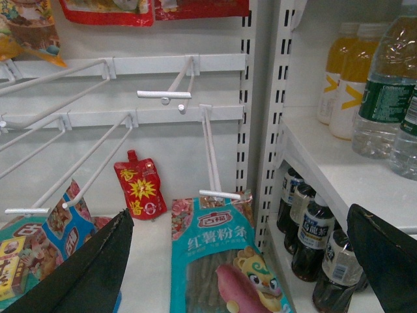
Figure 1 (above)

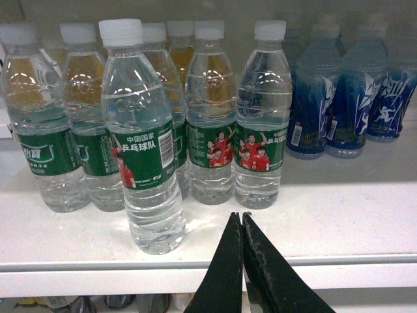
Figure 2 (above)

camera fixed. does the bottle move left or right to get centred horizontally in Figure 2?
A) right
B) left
A) right

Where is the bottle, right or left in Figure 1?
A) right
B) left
A) right

